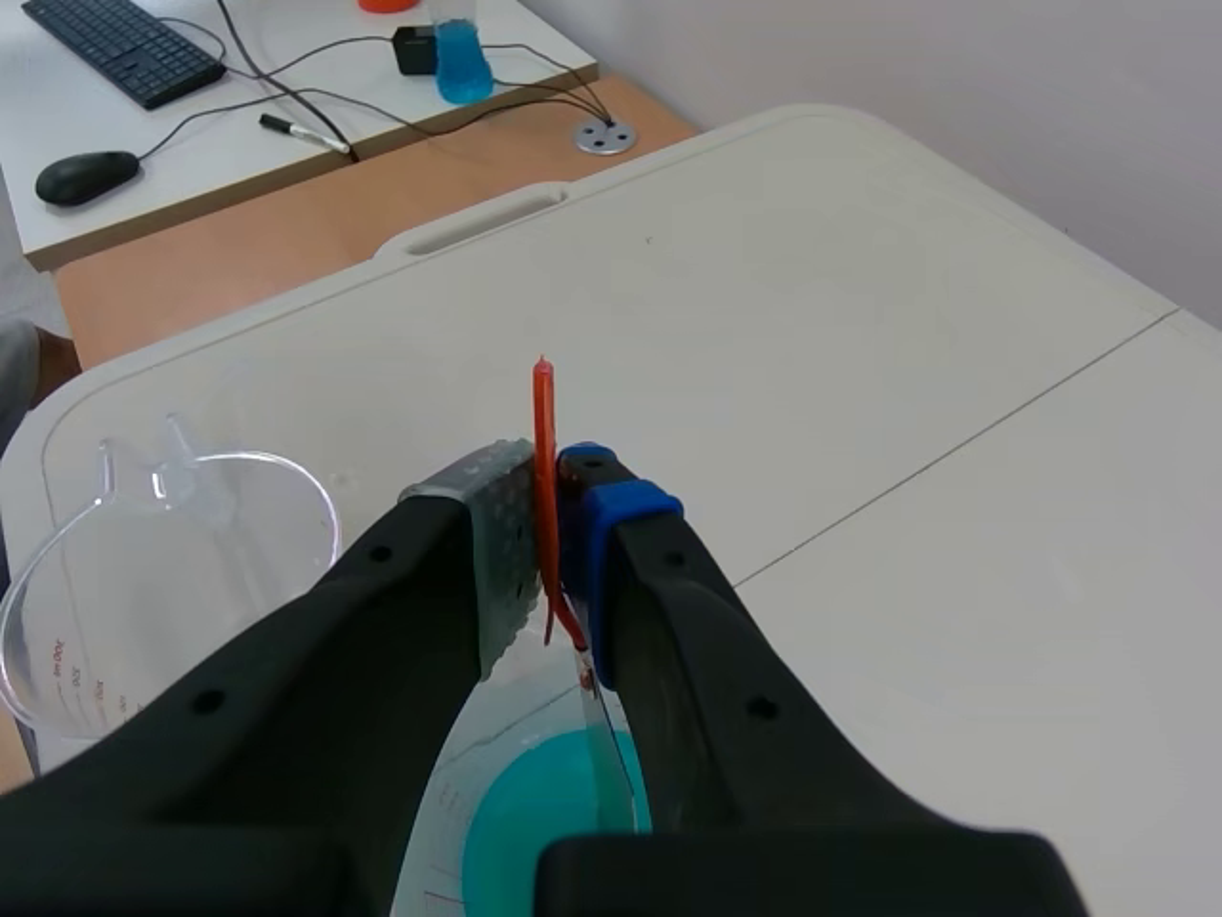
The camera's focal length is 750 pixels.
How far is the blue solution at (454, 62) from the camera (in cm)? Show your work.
Actual size ≈ 5.8 cm
Endpoints: (437, 66), (484, 56)
Size in the image = √((484 - 437)² + (66 - 56)²) = 48 px
Distance from the camera = focal length · actual size / size in the image = 750 · 5.8 / 48 = 90.6 cm
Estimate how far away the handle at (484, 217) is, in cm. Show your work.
Actual size ≈ 12.3 cm
Endpoints: (379, 257), (567, 187)
Size in the image = √((567 - 379)² + (257 - 187)²) = 201 px
Distance from the camera = focal length · actual size / size in the image = 750 · 12.3 / 201 = 45.9 cm
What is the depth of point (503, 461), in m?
0.117
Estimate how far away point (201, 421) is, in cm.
35.0
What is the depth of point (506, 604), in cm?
11.6
